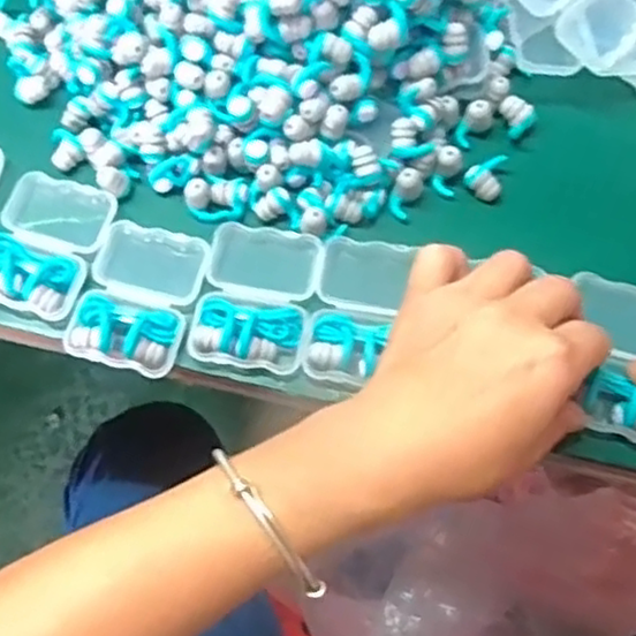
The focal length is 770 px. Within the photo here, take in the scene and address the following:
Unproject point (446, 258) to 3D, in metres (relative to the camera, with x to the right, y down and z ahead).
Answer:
(0.053, -0.025, 0.337)

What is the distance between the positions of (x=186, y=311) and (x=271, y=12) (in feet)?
0.493

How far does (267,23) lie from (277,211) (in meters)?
0.090

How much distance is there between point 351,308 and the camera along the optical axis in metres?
0.389

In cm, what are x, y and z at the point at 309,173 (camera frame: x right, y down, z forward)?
(-0.6, -7.5, 41.2)

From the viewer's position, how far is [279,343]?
37.4cm

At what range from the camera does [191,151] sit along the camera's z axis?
0.406 meters

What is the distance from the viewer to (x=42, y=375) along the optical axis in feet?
3.761

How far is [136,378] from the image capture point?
46.85 inches

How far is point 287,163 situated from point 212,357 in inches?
4.36

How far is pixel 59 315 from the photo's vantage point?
14.85 inches

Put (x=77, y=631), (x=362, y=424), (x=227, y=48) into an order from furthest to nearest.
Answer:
(x=227, y=48) > (x=362, y=424) > (x=77, y=631)

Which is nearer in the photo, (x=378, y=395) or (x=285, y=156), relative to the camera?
(x=378, y=395)

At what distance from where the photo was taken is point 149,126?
16.08 inches

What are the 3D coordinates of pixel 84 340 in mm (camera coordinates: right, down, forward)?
(-114, 11, 366)

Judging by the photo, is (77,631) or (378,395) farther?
(378,395)

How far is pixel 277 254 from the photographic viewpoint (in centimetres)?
40.0

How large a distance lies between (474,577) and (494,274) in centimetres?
61.1

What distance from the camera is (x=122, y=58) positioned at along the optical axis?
1.336 feet

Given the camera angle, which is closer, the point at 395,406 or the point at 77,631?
the point at 77,631

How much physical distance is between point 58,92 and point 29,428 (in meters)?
0.808

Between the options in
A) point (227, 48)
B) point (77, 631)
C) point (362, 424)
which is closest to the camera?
point (77, 631)

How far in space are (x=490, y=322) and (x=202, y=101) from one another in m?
0.192
